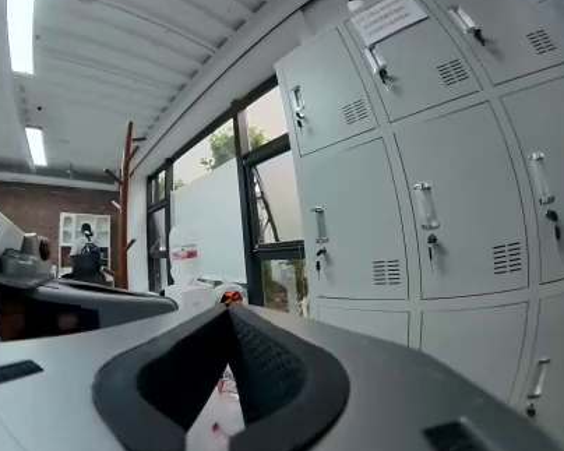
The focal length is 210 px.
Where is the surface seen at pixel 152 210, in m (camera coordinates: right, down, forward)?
(-2.285, -0.238, 3.282)

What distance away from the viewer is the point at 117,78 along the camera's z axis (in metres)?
1.405

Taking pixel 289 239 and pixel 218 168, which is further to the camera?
pixel 218 168

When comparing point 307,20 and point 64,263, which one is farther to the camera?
point 64,263

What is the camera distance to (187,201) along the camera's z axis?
2585 millimetres

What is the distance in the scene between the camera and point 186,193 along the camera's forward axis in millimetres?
2621

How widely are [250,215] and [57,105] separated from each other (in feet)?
8.822

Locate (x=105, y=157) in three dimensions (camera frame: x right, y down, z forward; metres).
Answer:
(-3.099, -1.185, 2.764)

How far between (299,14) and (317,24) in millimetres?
231

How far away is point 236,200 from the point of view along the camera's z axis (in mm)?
2000

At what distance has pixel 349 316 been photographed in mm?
598

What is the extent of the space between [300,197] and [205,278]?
2.000 meters

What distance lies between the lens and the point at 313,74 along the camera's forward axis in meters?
0.645

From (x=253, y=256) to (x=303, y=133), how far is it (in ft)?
4.245

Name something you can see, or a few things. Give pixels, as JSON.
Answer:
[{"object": "lockers", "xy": [437, 194]}]

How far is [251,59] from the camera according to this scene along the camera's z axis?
146.9cm

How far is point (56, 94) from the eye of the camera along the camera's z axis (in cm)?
118.8

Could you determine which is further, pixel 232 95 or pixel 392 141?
pixel 232 95
